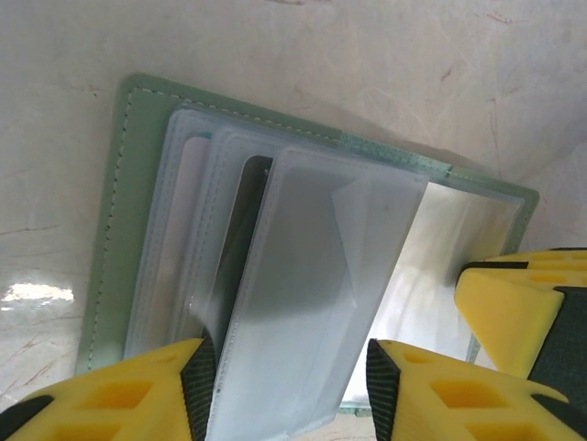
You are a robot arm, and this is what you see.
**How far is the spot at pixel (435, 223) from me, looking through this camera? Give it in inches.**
5.3 in

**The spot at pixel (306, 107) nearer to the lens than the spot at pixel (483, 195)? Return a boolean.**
True

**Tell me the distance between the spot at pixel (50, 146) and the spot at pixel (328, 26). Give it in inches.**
2.9 in

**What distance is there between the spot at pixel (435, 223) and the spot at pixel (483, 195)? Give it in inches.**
0.9 in

